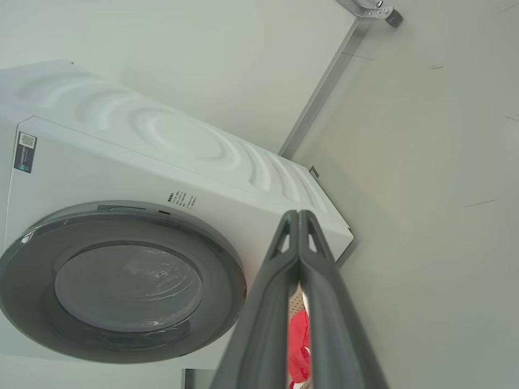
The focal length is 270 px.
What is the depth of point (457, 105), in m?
0.566
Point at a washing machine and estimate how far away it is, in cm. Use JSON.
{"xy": [114, 203], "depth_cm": 46.3}
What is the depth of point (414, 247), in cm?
53.8
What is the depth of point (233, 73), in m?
0.960
